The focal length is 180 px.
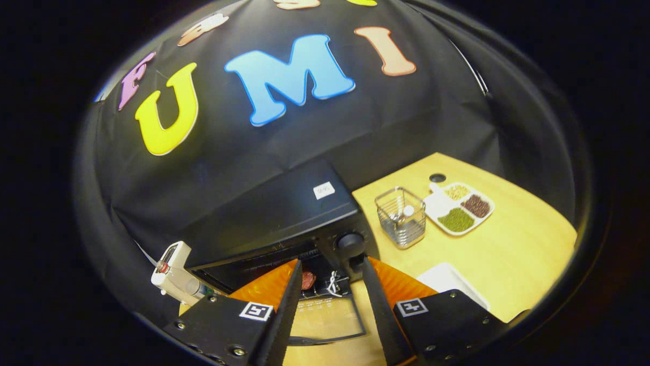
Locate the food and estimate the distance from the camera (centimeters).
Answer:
(307, 279), 25.5 centimeters

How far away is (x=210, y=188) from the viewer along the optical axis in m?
0.477

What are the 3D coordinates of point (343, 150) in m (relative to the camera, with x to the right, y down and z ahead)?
(0.058, -0.115, 0.527)

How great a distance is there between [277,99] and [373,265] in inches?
20.05

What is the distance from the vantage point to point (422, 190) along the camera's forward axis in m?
0.435

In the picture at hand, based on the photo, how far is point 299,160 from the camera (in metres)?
0.511

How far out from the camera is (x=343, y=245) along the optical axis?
0.208 meters

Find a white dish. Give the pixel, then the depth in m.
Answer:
[451, 283], 0.174 m

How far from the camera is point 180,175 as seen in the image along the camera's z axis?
0.433 metres

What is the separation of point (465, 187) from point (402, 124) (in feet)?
1.069

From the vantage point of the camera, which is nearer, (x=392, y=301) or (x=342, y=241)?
(x=392, y=301)

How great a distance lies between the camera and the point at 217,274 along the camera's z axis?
9.19 inches

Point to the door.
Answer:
(326, 321)

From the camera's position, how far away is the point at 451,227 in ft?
0.921

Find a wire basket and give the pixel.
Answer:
(400,217)

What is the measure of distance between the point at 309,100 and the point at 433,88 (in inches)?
20.35

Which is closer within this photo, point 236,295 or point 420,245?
point 236,295

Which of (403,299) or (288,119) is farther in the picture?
(288,119)

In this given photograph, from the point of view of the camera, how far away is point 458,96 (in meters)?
0.498

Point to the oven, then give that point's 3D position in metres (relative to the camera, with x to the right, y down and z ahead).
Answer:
(272,221), at (-0.079, 0.065, 0.247)

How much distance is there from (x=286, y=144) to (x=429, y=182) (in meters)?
0.447

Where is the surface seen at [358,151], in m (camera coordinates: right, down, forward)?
(0.106, -0.116, 0.537)
